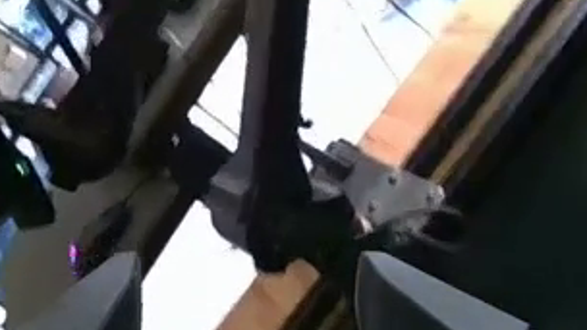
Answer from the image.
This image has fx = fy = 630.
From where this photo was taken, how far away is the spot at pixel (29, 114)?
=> 38.1cm
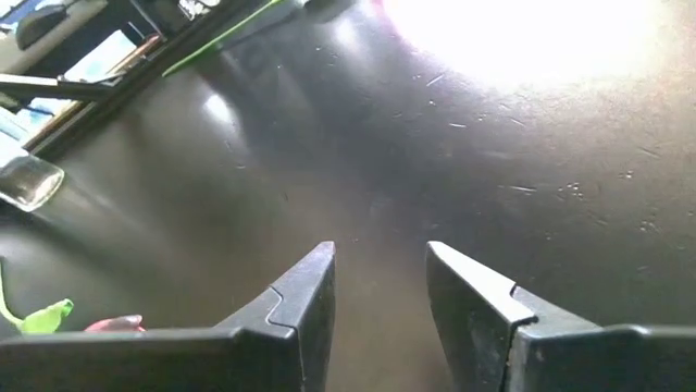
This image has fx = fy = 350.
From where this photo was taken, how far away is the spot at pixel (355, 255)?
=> 18.9cm
